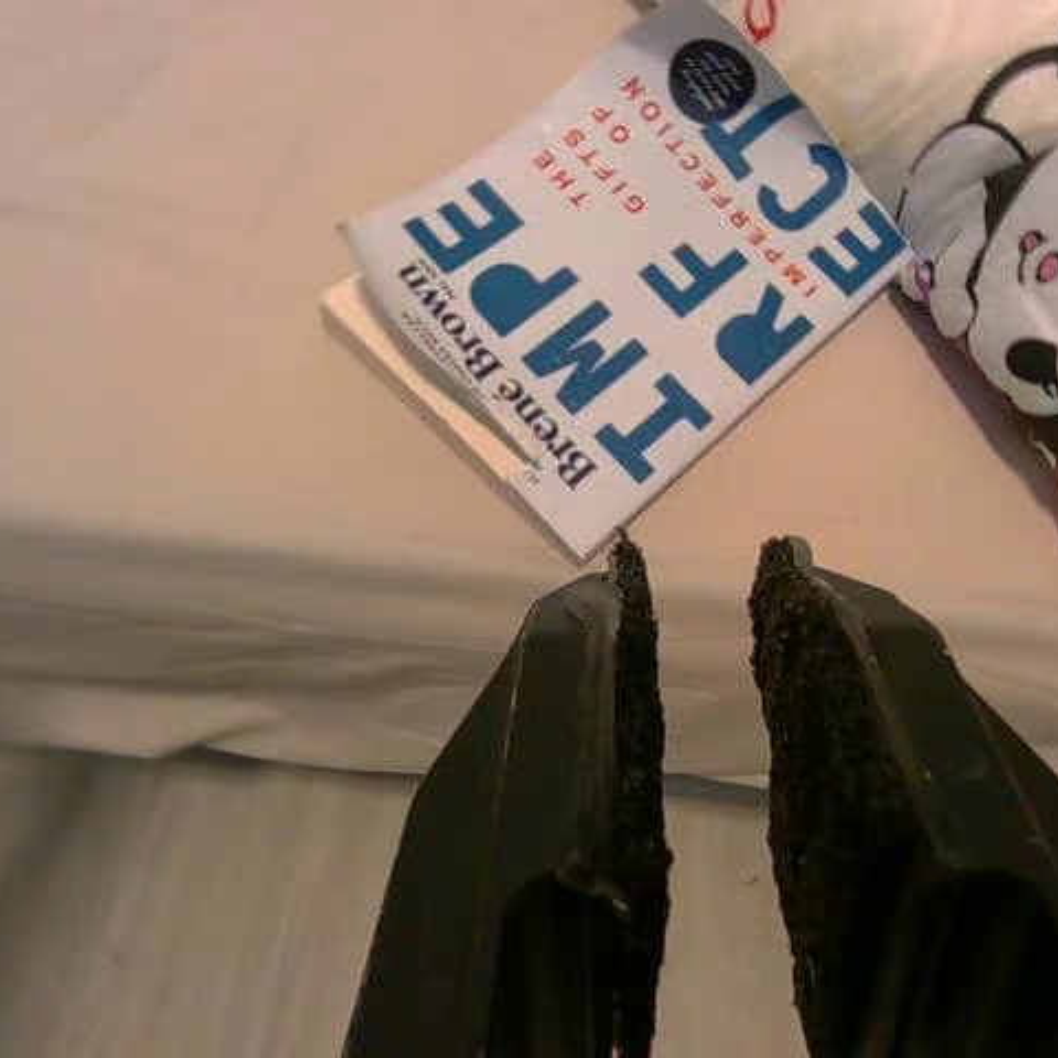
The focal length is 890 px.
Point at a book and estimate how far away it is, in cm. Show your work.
Pixel: (585, 298)
Endpoints: (433, 422), (792, 93)
Span in the image = sqrt((792 - 433)^2 + (422 - 93)^2) = 487 px
Real span ≈ 18.5 cm
Distance from the camera = focal length * real span / span in the image = 890 * 18.5 / 487 = 33.8 cm
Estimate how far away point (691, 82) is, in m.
0.34
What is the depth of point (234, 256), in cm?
35.5
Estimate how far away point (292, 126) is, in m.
0.39
